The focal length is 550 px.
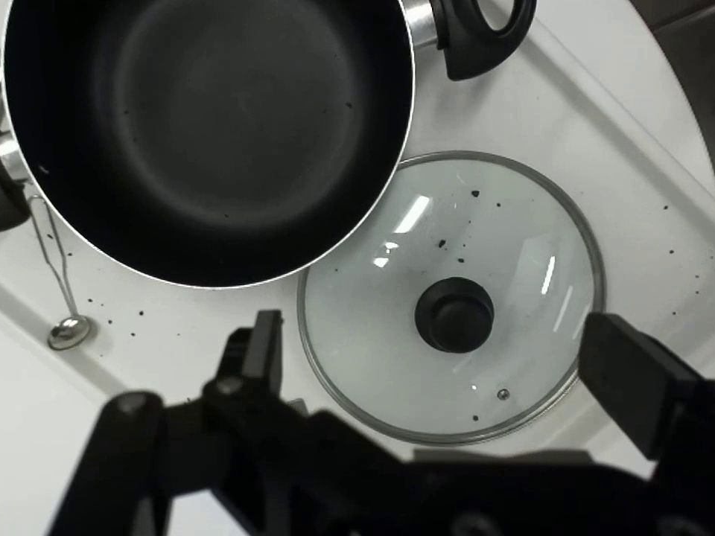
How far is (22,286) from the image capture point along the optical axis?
457 mm

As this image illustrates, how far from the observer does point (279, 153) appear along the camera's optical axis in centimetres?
44.1

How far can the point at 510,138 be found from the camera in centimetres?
44.0

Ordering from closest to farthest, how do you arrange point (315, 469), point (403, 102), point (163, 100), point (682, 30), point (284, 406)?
point (315, 469) → point (284, 406) → point (403, 102) → point (163, 100) → point (682, 30)

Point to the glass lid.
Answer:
(437, 257)

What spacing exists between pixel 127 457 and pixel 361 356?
1.282 ft

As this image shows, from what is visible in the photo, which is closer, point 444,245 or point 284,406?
point 284,406

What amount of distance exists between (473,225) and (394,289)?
0.083 m

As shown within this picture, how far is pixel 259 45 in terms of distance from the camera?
42.4cm

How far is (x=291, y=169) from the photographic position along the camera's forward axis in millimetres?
443

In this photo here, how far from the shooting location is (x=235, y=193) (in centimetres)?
44.8

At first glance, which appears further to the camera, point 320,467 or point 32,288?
point 32,288

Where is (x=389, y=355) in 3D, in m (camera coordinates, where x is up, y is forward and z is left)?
(-0.076, 0.478, -0.027)

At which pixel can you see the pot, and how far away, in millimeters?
(213,141), 440 millimeters

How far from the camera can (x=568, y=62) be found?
41.7 cm

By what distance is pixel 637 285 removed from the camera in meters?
0.469

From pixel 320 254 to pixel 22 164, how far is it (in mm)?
201

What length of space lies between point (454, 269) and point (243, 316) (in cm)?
18.3

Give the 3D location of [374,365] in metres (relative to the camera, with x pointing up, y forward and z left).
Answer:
(-0.085, 0.481, -0.014)
